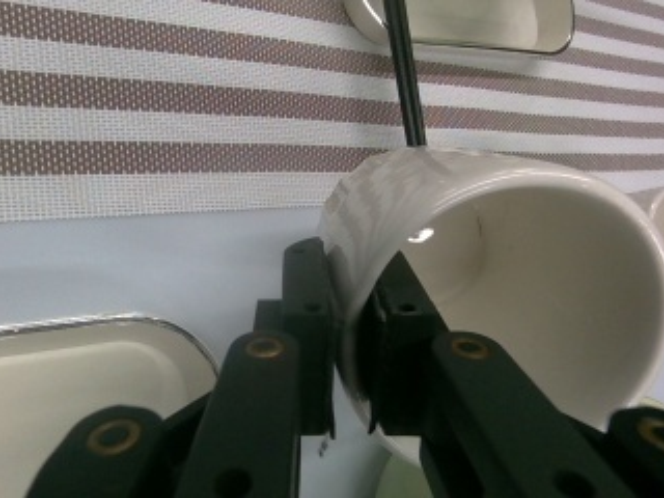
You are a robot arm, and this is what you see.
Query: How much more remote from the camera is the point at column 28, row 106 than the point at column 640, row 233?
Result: 1.4 in
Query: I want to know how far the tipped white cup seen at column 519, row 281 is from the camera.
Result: 6.4 in
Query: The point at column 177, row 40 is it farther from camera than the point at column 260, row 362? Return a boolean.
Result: true
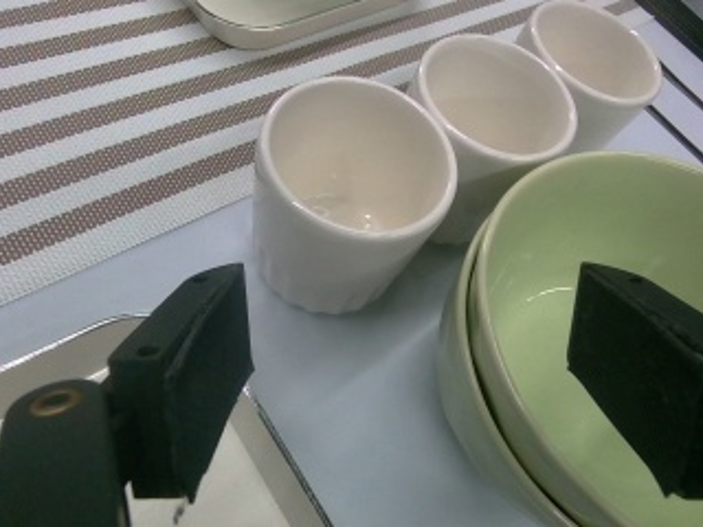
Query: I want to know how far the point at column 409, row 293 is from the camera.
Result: 8.1 in
